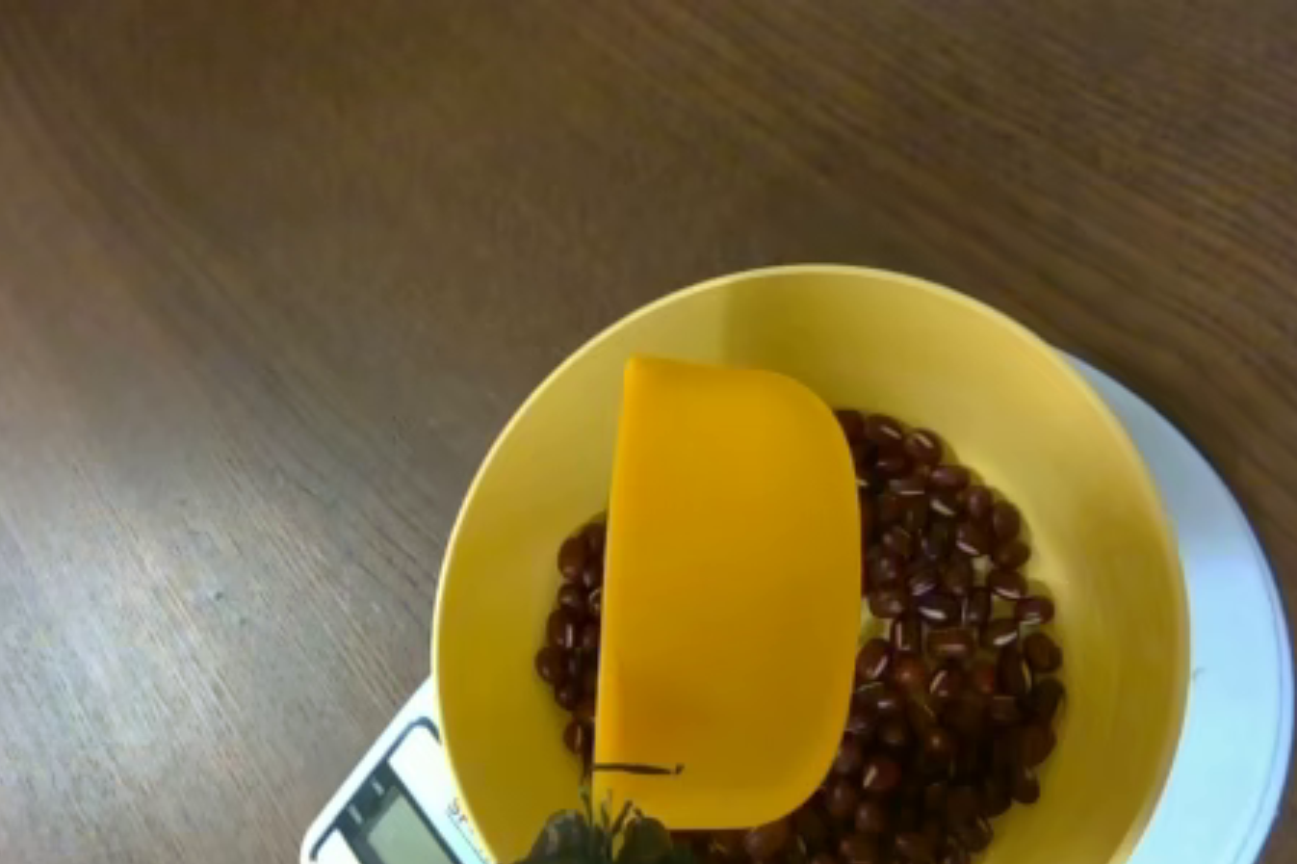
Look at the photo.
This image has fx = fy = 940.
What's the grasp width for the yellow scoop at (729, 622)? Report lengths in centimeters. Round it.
Just about 3 centimeters.
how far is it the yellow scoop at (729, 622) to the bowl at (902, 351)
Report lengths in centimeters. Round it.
It comes to 8 centimeters.
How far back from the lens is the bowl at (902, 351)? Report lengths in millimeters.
That's 165 millimeters.
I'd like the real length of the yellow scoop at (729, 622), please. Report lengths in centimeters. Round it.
Around 6 centimeters long.
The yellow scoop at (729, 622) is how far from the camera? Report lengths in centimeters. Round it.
About 11 centimeters from the camera.
